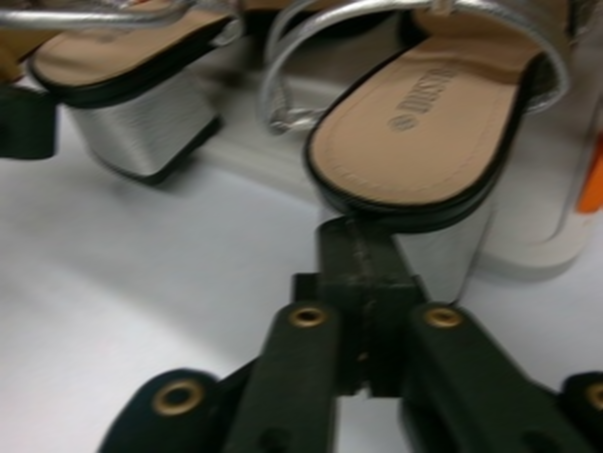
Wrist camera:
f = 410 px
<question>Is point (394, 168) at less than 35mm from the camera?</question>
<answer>No.</answer>
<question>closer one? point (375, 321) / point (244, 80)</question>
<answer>Point (375, 321).</answer>
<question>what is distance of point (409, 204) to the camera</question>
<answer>82mm.</answer>
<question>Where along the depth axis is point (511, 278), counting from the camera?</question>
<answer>147mm.</answer>
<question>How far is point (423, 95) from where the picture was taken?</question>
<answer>103mm.</answer>
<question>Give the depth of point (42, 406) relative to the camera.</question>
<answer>158mm.</answer>
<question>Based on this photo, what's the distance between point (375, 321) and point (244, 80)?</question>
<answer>192mm.</answer>
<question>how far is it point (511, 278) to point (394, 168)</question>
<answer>88mm.</answer>
